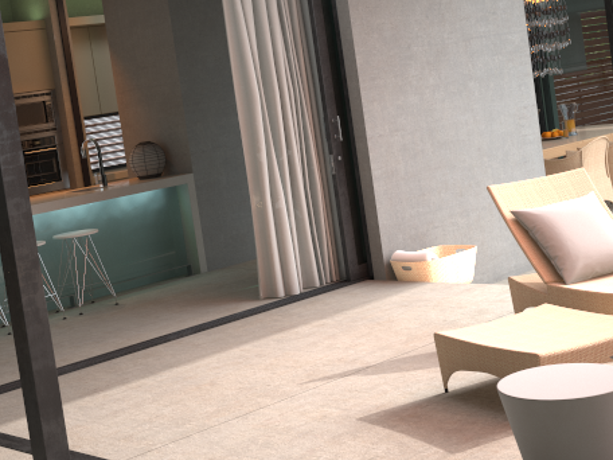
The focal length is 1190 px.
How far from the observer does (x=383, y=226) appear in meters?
9.13

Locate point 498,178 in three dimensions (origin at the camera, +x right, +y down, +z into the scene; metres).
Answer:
(1.60, -0.44, 10.11)

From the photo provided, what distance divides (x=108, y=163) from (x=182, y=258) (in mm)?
3009

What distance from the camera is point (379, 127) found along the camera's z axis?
9113 mm

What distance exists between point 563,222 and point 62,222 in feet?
15.1

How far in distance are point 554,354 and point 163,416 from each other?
6.71ft

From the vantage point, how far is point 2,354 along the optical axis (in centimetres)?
818

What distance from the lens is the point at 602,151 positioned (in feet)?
41.1

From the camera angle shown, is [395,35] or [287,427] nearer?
[287,427]

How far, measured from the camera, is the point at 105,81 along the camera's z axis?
12.6 meters

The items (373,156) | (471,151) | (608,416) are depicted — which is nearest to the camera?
(608,416)

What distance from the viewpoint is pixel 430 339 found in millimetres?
7021

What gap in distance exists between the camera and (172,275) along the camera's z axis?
10636mm

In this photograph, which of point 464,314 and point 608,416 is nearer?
point 608,416

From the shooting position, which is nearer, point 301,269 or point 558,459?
point 558,459

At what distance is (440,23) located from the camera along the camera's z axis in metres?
9.62

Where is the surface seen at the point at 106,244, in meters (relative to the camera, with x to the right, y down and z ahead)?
(-1.72, 0.12, 10.14)

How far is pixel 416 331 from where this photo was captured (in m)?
7.28

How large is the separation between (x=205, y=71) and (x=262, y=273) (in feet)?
8.39

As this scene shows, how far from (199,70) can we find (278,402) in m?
5.19

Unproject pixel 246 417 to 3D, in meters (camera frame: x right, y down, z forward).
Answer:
(-0.30, 0.92, 5.89)

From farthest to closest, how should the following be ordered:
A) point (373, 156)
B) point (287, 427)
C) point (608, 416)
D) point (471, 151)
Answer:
point (471, 151), point (373, 156), point (287, 427), point (608, 416)

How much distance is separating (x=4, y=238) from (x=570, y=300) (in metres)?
3.09
